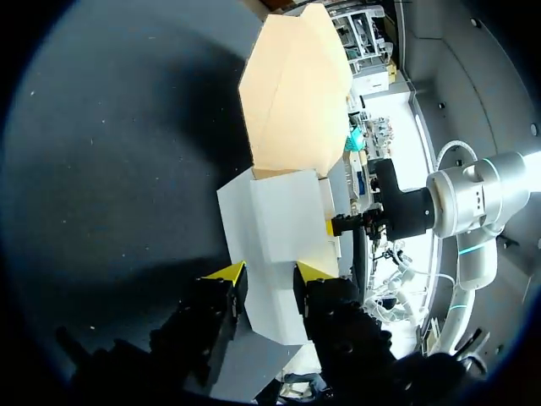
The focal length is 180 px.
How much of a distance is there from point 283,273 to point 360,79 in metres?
4.43

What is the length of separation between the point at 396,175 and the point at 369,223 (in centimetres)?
7.5

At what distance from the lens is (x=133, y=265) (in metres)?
0.07

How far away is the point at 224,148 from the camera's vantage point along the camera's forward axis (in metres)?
0.15

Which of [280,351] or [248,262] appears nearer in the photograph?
[248,262]

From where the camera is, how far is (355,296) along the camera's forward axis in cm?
7.1

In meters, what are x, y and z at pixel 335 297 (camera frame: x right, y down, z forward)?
(0.030, 0.047, 0.072)

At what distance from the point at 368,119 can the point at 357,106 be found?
137.62 inches

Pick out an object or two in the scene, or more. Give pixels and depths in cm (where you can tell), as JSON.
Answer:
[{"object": "brown lid", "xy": [292, 94]}, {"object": "cardboard box", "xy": [279, 220], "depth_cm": 10.8}]

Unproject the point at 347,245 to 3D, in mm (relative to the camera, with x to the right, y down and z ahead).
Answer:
(245, 154, 533)

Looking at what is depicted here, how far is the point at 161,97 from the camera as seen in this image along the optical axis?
0.10 metres

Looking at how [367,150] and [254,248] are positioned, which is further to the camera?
[367,150]

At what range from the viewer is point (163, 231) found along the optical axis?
0.312 ft

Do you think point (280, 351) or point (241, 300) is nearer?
point (241, 300)

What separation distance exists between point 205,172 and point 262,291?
0.10 m

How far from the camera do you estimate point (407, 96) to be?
3293 millimetres

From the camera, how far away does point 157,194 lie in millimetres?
95

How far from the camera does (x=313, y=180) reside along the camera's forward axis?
10.3cm
